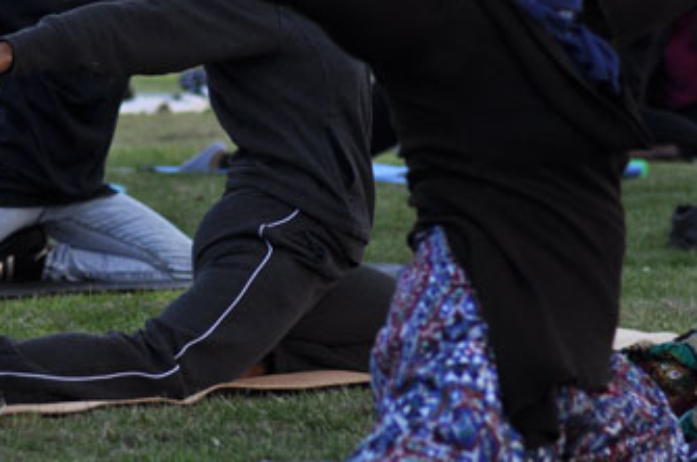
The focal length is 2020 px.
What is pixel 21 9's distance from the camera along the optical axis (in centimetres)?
727

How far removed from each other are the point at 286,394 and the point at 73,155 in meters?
2.03

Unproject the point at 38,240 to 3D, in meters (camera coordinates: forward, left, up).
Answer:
(8.19, 1.26, -0.04)

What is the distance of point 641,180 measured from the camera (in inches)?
526

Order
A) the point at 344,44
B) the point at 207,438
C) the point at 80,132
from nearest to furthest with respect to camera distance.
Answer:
the point at 344,44
the point at 207,438
the point at 80,132

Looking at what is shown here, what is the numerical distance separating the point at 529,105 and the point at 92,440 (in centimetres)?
173

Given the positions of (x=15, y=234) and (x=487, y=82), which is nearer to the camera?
(x=487, y=82)

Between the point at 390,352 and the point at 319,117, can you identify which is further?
the point at 319,117

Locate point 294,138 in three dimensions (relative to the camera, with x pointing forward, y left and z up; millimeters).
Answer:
(5941, 159, 272)

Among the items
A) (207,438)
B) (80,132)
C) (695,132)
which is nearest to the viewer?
(207,438)

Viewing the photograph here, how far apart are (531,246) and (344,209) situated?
1769mm

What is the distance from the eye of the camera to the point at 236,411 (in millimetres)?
5735

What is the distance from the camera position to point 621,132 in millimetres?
4313

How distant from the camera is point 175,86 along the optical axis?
25.1 meters

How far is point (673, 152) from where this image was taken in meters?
14.6

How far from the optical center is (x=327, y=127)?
597 centimetres

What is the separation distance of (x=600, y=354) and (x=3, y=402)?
198 cm

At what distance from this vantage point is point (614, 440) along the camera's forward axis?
179 inches

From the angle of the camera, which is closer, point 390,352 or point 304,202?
point 390,352

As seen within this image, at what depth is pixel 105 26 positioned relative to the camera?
5.88 m

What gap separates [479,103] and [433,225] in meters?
0.29

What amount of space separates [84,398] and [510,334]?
190cm

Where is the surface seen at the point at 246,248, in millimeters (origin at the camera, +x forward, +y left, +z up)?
(5850, 295, -51)
